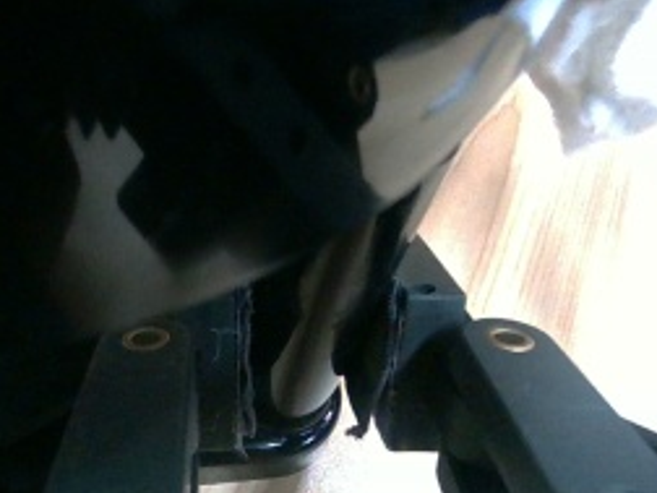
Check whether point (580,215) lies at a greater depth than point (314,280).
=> Yes.
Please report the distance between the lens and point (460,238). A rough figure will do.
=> 0.15 metres.
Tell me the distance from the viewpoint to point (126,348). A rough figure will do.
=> 0.07 metres.
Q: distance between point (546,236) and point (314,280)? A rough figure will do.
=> 0.10 metres.
